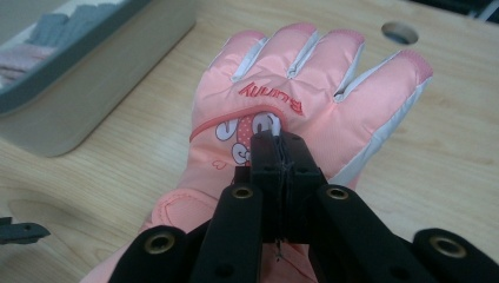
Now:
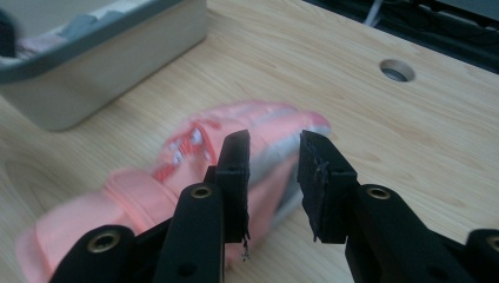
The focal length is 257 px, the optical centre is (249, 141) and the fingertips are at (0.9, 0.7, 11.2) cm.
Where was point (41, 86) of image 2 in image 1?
[36, 110]
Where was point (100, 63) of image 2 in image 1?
[95, 71]
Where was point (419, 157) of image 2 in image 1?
[441, 121]
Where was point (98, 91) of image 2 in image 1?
[96, 103]
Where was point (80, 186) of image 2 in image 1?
[103, 214]
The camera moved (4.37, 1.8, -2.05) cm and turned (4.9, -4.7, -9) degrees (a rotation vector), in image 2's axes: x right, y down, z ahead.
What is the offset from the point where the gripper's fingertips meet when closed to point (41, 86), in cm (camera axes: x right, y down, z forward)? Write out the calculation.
Same point in image 1: (36, 110)
Lens distortion: small
Without the rotation = (36, 110) rotated by (-4.9, 4.7, 9) degrees = (77, 104)
Disparity in x = 77 − 41 = 36 px
Pixels from centre = 77 − 249 = -172 px
Depth = (focal length × move right − pixels from centre × move ahead) ÷ disparity = (257 × 4.37 − (-172) × (-2.05)) ÷ 36 = (1123.09 − 352.6) ÷ 36 = 770.49 ÷ 36 = 21.4 cm
Right of the camera ≈ -17.5 cm
Down from the camera ≈ -4.6 cm
From the fingertips = (right, down, depth) − fingertips = (-17.5, -4.6, 21.4) − (0.9, 0.7, 11.2) = (-18.4, -5.3, 10.2) cm
If I closed now, would that point be between the fingertips? no
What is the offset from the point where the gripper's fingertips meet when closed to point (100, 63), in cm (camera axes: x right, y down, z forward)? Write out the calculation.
Same point in image 1: (95, 71)
Lens distortion: small
Without the rotation = (95, 71) rotated by (-4.9, 4.7, 9) degrees = (135, 76)
Disparity in x = 135 − 100 = 35 px
Pixels from centre = 135 − 249 = -114 px
Depth = (focal length × move right − pixels from centre × move ahead) ÷ disparity = (257 × 4.37 − (-114) × (-2.05)) ÷ 35 = (1123.09 − 233.7) ÷ 35 = 889.39 ÷ 35 = 25.4 cm
Right of the camera ≈ -14.9 cm
Down from the camera ≈ -7.8 cm
From the fingertips = (right, down, depth) − fingertips = (-14.9, -7.8, 25.4) − (0.9, 0.7, 11.2) = (-15.8, -8.5, 14.2) cm
If I closed now, would that point be between the fingertips? no
